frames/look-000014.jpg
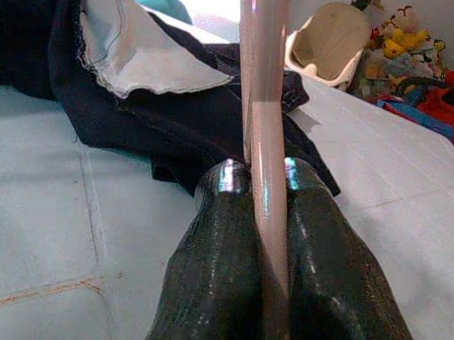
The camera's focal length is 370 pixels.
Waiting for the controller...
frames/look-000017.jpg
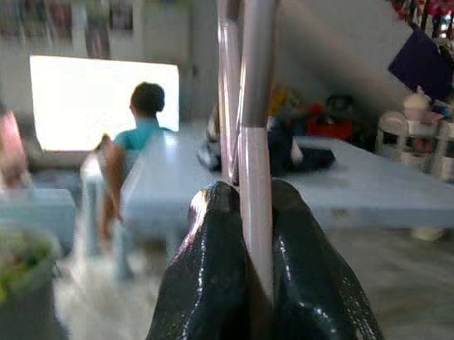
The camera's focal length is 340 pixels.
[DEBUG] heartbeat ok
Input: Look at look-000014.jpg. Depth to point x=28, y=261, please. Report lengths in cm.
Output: 15.5 centimetres.
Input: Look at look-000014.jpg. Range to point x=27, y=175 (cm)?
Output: 19.3 centimetres.
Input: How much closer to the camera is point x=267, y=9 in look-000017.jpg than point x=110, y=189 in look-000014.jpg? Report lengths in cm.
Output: 14.0 centimetres.
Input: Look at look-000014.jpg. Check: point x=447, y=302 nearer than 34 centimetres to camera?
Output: Yes.
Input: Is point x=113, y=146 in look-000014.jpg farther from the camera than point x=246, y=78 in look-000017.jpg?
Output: Yes.
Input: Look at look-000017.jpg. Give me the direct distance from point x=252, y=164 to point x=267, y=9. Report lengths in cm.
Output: 3.2 centimetres.
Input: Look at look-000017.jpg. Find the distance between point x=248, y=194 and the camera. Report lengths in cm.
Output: 7.0 centimetres.
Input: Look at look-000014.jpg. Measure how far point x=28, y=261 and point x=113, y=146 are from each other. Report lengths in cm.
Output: 9.5 centimetres.
